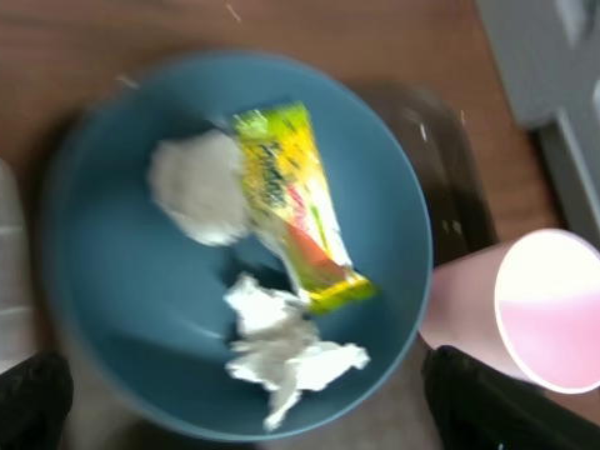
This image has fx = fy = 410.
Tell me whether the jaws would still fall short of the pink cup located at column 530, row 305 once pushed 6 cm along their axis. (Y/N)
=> Y
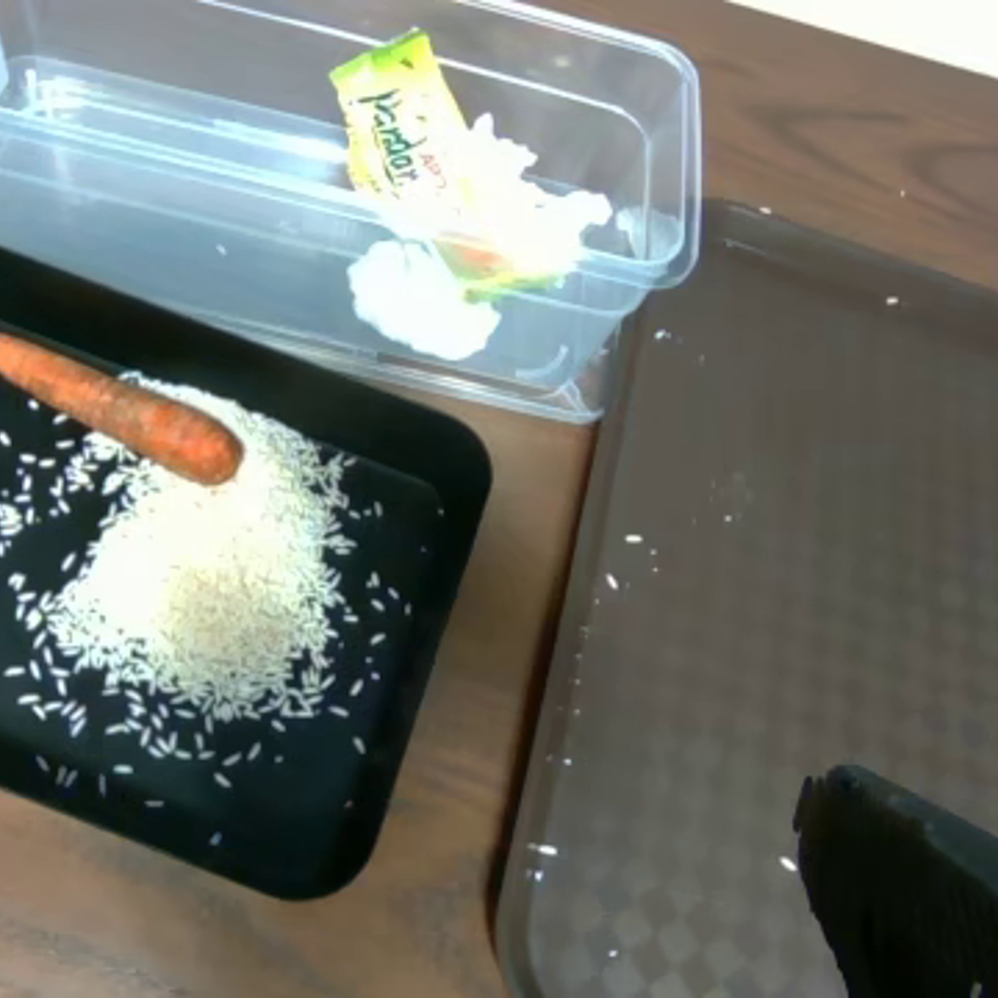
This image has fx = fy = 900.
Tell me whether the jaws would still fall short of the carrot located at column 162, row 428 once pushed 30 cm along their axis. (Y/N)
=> N
